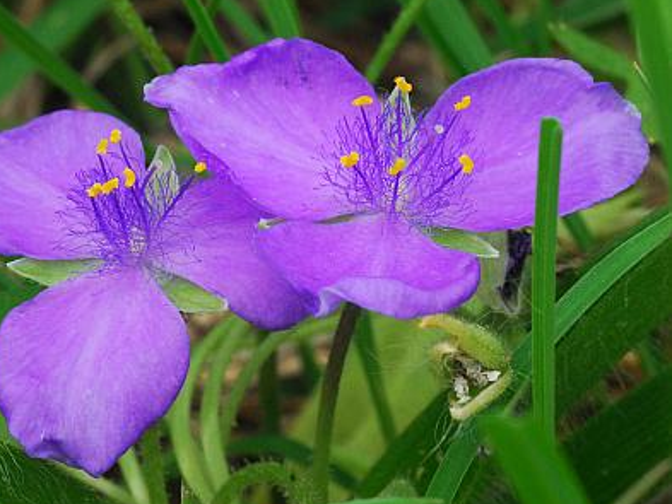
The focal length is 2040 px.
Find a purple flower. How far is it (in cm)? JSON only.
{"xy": [395, 163], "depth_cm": 18.5}
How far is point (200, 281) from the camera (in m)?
0.184
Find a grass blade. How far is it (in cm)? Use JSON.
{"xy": [544, 275], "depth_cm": 16.5}
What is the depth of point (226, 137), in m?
0.184
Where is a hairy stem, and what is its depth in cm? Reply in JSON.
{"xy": [330, 400], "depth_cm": 18.7}
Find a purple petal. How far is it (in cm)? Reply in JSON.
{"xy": [267, 120], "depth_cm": 18.7}
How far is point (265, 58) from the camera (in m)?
0.186
